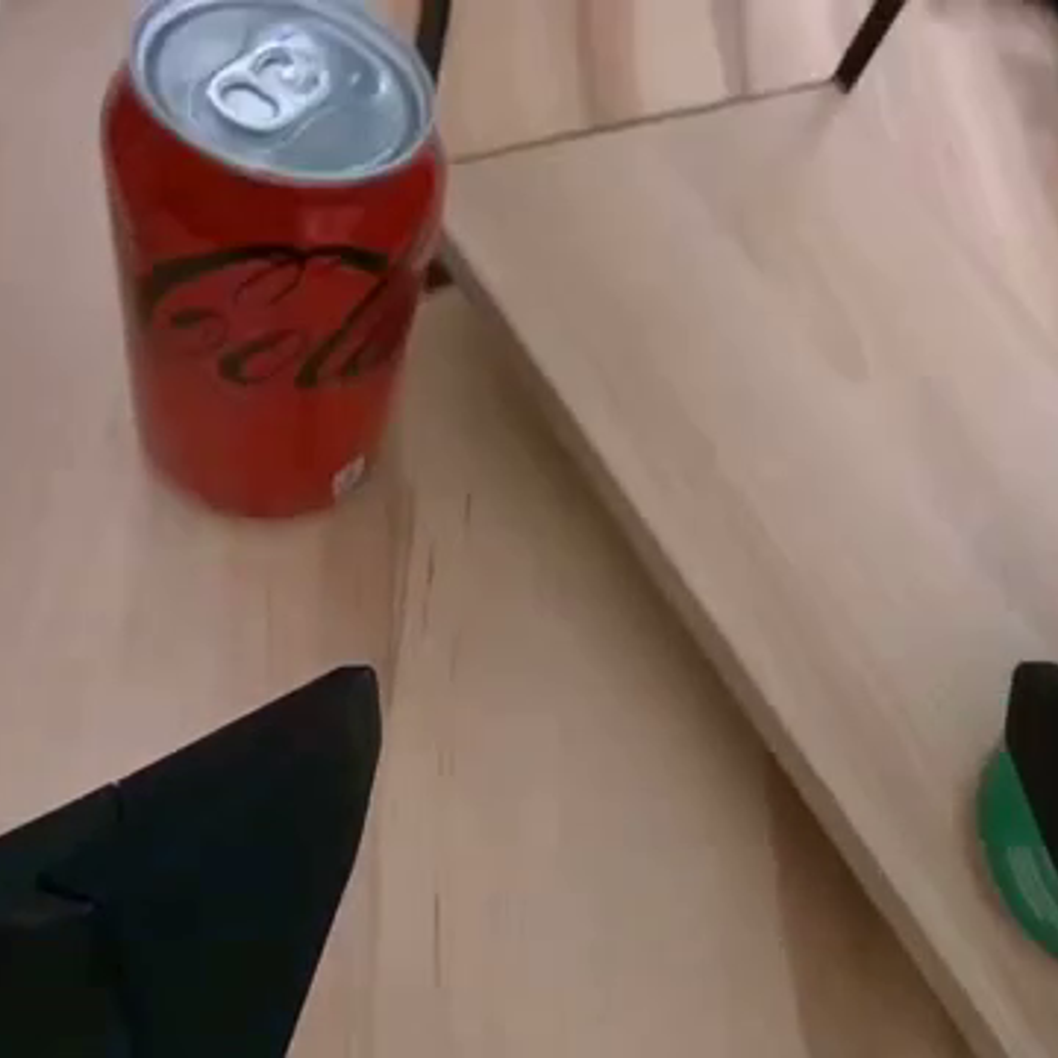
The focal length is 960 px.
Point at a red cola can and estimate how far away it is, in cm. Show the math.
Pixel: (274, 248)
Endpoints: (119, 258), (430, 258)
Apparent size = 430 - 119 = 311 px
True size ≈ 6.0 cm
Depth = focal length · true size / apparent size = 960 · 6.0 / 311 = 18.5 cm
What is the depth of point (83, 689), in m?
0.229
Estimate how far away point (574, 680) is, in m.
0.276
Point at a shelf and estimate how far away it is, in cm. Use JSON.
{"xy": [859, 474], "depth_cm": 29.0}
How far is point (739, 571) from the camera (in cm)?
25.8
